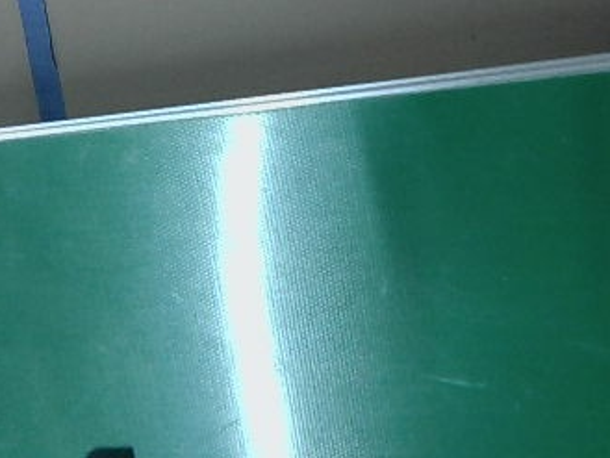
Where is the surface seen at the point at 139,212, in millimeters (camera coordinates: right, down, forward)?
(-41, -4, 216)

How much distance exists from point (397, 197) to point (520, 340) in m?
0.042

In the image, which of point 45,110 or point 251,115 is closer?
point 251,115

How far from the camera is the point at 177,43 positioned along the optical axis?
271 millimetres

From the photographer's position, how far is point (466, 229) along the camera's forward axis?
0.192 meters

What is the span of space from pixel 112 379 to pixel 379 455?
0.238ft

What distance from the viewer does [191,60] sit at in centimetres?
27.1

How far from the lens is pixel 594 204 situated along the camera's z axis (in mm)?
182

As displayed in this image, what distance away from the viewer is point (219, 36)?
26.6cm

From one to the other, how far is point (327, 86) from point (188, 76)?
4.6cm

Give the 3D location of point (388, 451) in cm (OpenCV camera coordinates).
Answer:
(2.0, 5.3, 21.3)

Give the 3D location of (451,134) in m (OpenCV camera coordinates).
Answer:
(0.032, -0.021, 0.186)

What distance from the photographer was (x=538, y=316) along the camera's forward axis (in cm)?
19.2

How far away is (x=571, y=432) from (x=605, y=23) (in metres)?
0.110

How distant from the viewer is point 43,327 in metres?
0.234

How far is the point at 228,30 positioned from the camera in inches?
10.40

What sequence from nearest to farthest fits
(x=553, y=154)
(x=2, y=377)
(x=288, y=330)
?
(x=553, y=154) < (x=288, y=330) < (x=2, y=377)

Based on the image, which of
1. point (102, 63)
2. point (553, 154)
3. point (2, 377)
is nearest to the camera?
point (553, 154)

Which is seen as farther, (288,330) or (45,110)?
(45,110)

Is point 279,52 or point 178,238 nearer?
point 178,238

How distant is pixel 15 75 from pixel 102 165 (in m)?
0.098

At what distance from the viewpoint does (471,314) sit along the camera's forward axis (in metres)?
0.197

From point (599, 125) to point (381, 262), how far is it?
0.190ft
